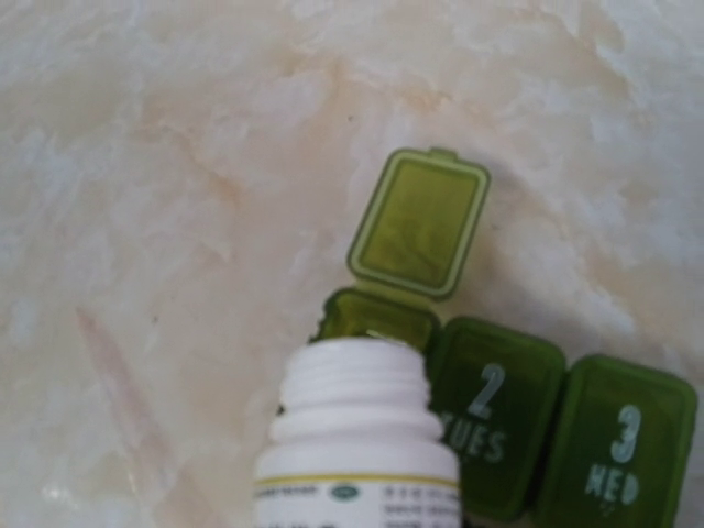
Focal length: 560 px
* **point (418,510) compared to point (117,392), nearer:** point (418,510)
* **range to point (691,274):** 14.2 cm
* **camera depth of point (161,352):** 16.3 cm
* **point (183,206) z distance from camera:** 18.5 cm
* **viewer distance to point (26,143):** 21.7 cm
